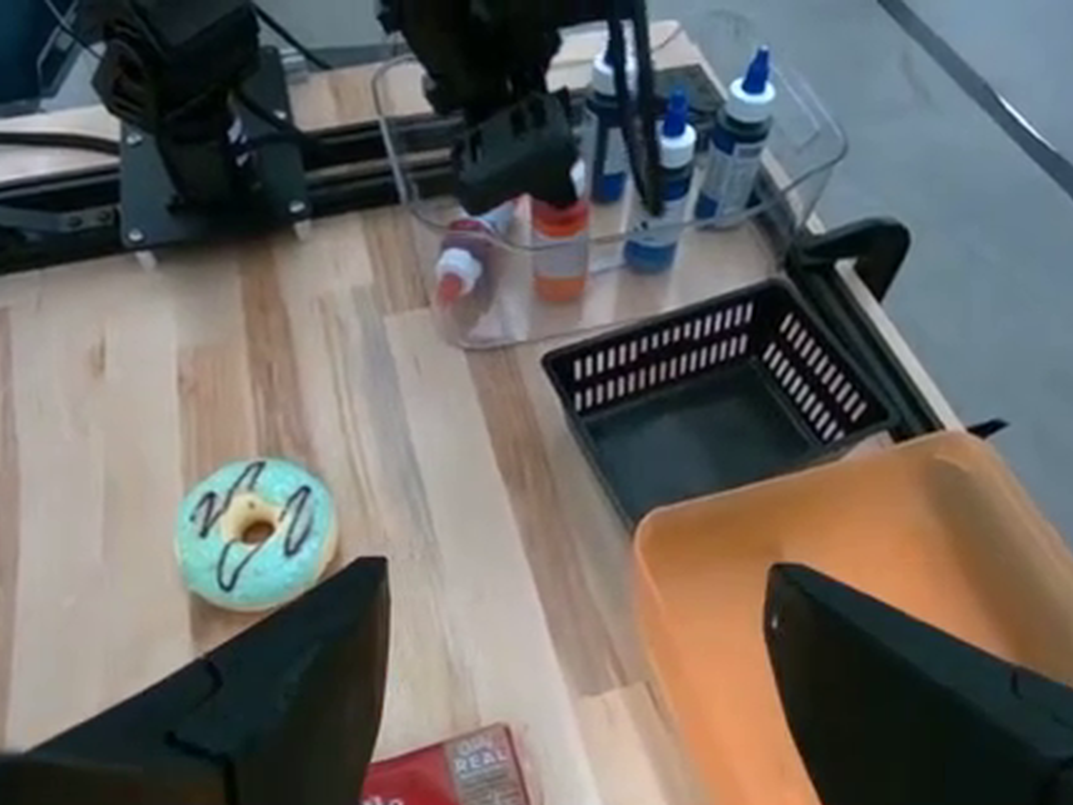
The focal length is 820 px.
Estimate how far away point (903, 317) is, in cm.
170.0
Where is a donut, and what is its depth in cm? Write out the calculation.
Location: (256, 530)
Opposite edges: (176, 535), (337, 535)
Apparent size = 337 - 176 = 161 px
True size ≈ 8.0 cm
Distance = focal length × true size / apparent size = 820 × 8.0 / 161 = 40.7 cm
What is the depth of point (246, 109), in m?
0.564
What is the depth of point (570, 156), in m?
0.353
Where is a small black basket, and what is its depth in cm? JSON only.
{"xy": [718, 397], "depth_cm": 49.3}
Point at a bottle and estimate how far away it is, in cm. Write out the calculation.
Location: (650, 247)
Opposite edges: (644, 273), (689, 111)
Apparent size = √((689 - 644)² + (273 - 111)²) = 168 px
True size ≈ 10.9 cm
Distance = focal length × true size / apparent size = 820 × 10.9 / 168 = 53.2 cm
